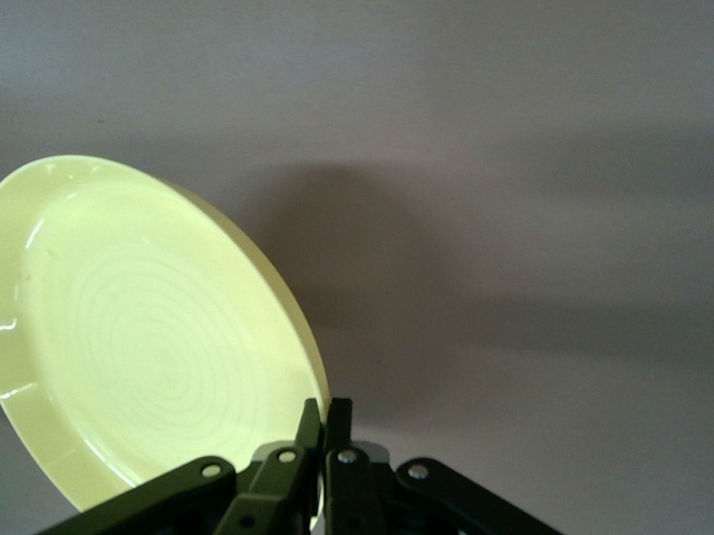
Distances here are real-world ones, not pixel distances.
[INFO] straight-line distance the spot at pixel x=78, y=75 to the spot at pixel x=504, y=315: 30.9 cm
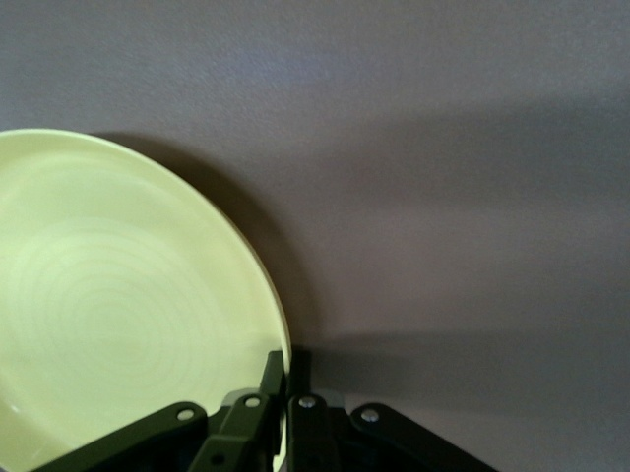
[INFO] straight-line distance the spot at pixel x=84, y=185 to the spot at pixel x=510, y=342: 16.9 cm
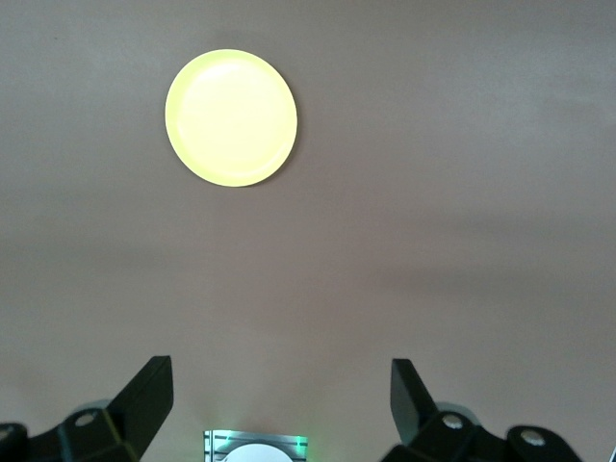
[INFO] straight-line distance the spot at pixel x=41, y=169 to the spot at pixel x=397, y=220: 54.4 cm
